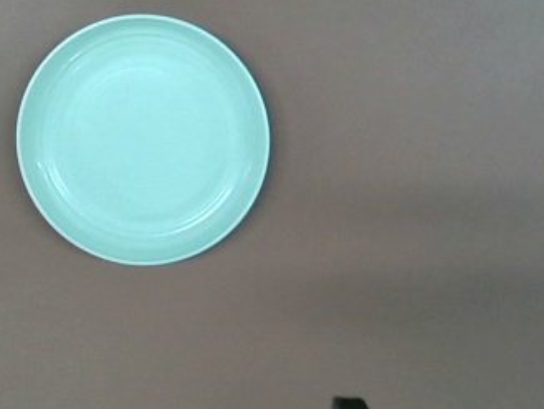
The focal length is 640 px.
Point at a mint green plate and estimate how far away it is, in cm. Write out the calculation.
Position in the image: (141, 116)
Opposite edges: (17, 139), (268, 139)
Apparent size = 268 - 17 = 251 px
Physical size ≈ 19.9 cm
Distance from the camera = focal length · physical size / apparent size = 640 · 19.9 / 251 = 50.7 cm
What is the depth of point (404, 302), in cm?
55.4
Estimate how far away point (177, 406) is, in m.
0.57
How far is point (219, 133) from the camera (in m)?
0.52
